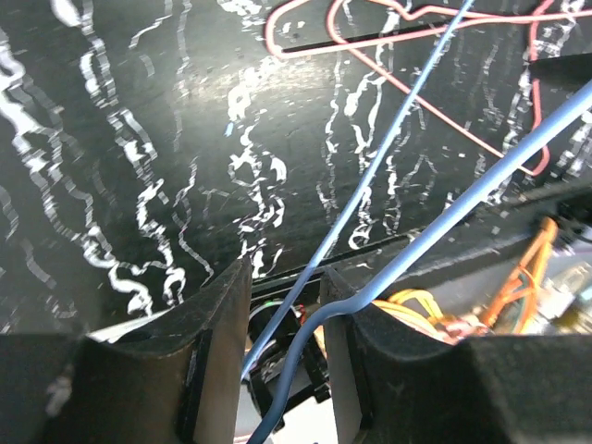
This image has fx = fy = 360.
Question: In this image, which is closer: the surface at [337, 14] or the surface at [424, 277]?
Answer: the surface at [337, 14]

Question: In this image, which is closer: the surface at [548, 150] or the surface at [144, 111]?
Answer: the surface at [144, 111]

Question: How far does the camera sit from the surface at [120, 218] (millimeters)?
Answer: 309 mm

